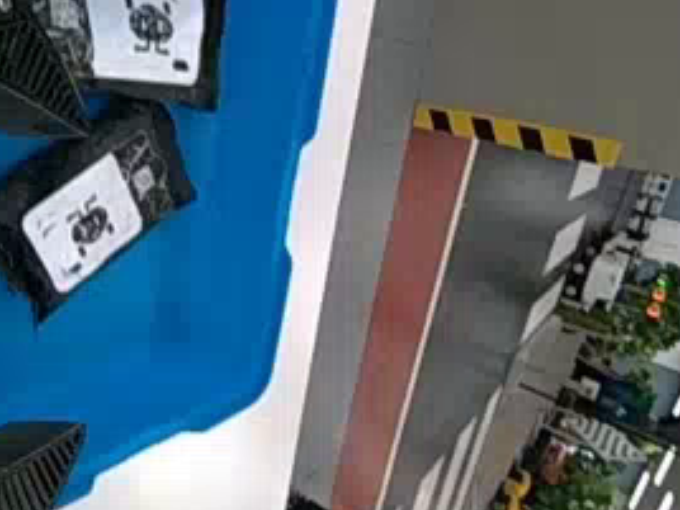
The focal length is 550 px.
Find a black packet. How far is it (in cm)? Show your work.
Location: (97, 189)
Edges: (47, 149), (127, 248)
Span in the image = sqrt((127 - 47)^2 + (248 - 149)^2) = 127 px
True span: about 7.1 cm
Distance = focal length * true span / span in the image = 550 * 7.1 / 127 = 30.7 cm
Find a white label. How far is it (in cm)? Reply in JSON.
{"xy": [85, 222], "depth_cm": 29.7}
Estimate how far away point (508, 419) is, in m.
7.833
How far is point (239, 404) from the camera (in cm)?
41.5
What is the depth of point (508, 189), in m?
4.130
